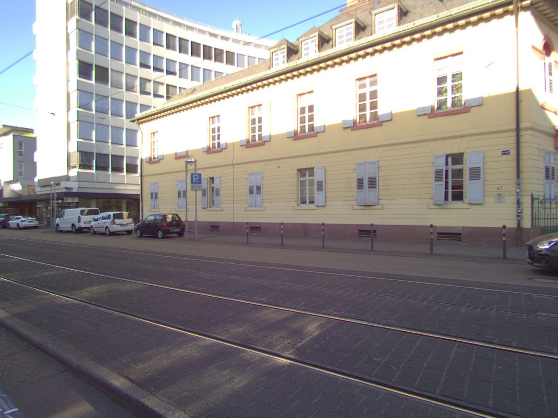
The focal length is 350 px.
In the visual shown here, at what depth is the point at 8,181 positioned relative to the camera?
48.7 m

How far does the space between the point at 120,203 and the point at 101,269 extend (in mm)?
41661

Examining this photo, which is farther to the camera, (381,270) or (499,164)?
(499,164)

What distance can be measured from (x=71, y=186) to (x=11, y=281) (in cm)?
3138

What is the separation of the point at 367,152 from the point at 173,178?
15022 mm

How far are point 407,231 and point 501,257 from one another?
481 centimetres

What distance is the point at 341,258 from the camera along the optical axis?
11.3 meters

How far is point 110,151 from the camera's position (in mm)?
38828

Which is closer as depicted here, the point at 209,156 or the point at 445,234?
the point at 445,234

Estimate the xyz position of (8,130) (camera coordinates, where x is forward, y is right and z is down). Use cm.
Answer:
(5122, -4170, -1180)

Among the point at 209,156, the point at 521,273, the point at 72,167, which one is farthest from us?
the point at 72,167

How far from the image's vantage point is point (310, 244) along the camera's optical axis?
15740 millimetres

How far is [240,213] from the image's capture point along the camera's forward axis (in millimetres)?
21658

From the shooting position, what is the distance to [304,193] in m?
19.6

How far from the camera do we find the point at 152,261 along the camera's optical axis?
33.2ft

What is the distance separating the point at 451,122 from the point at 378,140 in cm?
304

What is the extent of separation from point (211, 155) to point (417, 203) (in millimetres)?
13502

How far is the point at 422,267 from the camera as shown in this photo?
31.3 feet

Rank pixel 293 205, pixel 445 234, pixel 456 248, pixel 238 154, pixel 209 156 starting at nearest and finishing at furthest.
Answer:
1. pixel 456 248
2. pixel 445 234
3. pixel 293 205
4. pixel 238 154
5. pixel 209 156

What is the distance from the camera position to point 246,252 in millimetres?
13531

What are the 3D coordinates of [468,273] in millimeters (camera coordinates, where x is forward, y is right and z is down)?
(8316, 4378, 1454)

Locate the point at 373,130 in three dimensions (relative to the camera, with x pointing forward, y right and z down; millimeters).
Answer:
(16608, 4418, -3591)
